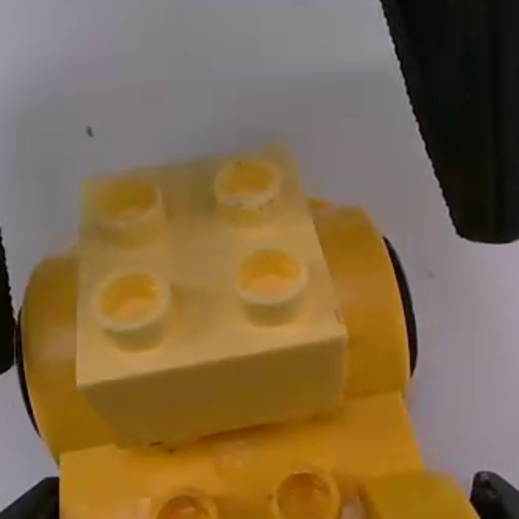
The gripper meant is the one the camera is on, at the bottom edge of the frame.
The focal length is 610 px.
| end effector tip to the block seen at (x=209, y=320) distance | 37 millimeters |
